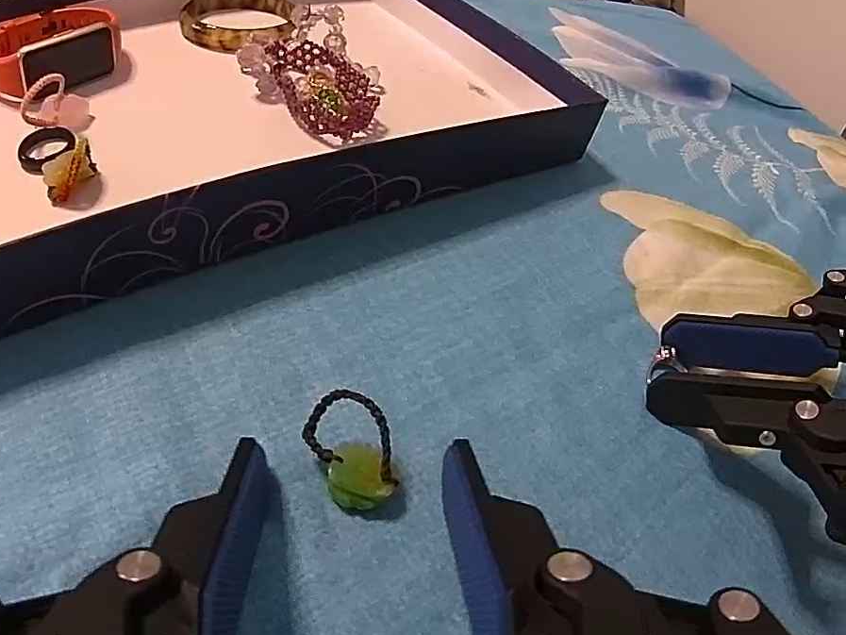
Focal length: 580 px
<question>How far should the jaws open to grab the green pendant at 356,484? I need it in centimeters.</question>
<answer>1.3 cm</answer>
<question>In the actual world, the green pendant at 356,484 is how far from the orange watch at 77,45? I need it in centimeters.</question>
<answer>19.9 cm</answer>
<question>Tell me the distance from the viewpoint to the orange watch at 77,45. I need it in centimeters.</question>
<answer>19.9 cm</answer>
